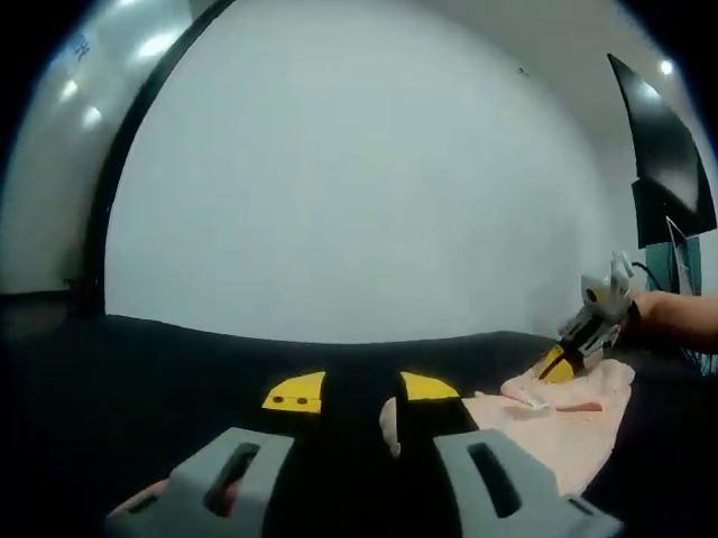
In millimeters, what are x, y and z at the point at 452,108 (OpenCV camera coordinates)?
(297, -545, 621)

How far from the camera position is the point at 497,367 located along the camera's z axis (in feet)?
1.12

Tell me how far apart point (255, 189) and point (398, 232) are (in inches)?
13.68

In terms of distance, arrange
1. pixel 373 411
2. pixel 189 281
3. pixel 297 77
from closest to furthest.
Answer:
pixel 373 411
pixel 189 281
pixel 297 77

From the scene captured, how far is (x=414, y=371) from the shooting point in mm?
335

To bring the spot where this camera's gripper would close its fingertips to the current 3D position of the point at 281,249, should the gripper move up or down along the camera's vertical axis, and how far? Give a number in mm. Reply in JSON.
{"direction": "up", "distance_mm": 95}

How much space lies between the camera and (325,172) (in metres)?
0.51

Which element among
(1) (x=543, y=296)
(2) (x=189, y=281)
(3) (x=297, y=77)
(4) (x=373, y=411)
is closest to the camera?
(4) (x=373, y=411)

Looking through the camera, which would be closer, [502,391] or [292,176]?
[502,391]

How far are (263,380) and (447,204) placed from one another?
593 mm

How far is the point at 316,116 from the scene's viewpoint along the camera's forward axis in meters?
0.50

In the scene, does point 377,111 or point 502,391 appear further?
point 377,111

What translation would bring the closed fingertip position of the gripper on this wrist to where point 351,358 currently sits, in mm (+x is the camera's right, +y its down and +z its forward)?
(-20, 105, 279)

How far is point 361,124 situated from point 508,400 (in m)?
0.64

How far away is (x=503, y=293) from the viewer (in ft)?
2.25

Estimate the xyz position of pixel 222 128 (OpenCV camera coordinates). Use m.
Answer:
(-0.340, -0.342, 0.420)

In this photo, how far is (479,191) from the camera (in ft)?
2.12

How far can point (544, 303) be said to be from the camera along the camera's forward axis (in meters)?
0.78

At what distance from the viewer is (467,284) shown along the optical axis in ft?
2.08

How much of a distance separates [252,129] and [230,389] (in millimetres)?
536

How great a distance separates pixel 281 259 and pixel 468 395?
423 millimetres

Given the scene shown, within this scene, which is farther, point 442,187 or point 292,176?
point 442,187

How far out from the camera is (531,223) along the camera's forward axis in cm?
73.0

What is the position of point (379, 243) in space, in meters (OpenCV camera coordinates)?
(0.036, -0.062, 0.550)

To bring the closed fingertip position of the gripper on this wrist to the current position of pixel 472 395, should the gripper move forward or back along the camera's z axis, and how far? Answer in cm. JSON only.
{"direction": "forward", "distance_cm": 11.5}

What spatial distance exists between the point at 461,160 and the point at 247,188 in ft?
1.96

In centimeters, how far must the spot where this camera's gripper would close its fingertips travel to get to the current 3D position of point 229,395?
18.0
